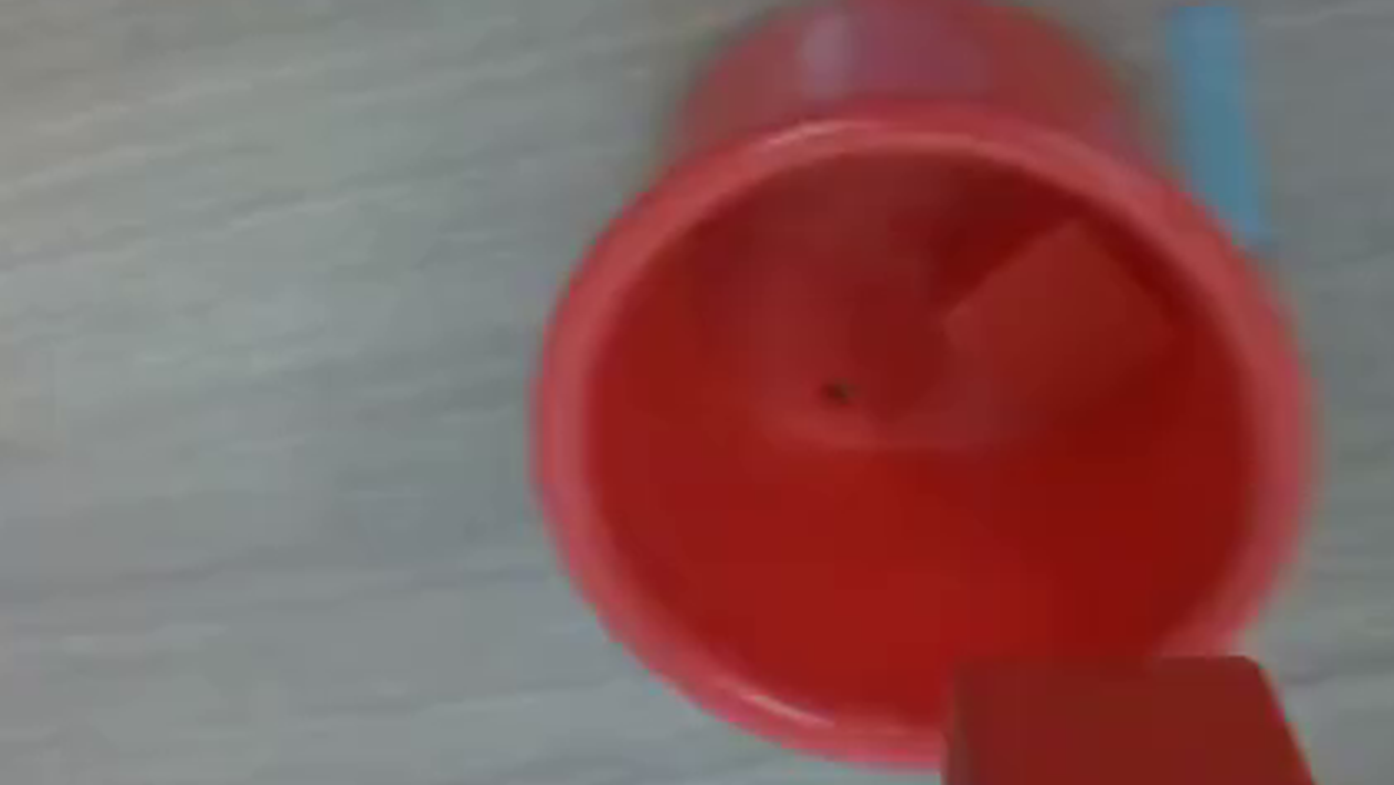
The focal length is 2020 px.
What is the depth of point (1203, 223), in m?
0.233
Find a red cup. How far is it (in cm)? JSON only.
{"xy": [915, 392], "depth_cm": 32.0}
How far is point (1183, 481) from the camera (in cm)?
27.2
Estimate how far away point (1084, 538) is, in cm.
28.9
